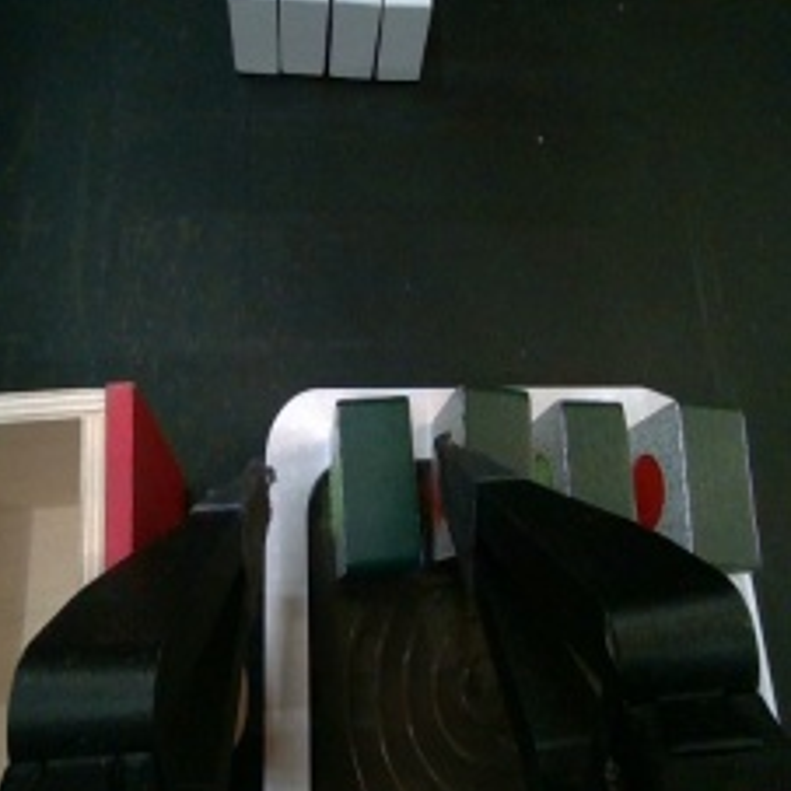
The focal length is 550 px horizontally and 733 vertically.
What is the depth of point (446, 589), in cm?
18.7
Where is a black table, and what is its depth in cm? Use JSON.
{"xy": [316, 222], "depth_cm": 24.5}
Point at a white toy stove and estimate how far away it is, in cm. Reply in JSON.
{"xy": [351, 694], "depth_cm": 17.8}
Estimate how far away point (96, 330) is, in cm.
22.4
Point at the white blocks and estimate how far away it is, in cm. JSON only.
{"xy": [334, 5], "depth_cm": 23.3}
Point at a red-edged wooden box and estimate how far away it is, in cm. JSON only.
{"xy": [19, 537], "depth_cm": 19.2}
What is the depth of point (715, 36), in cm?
29.0
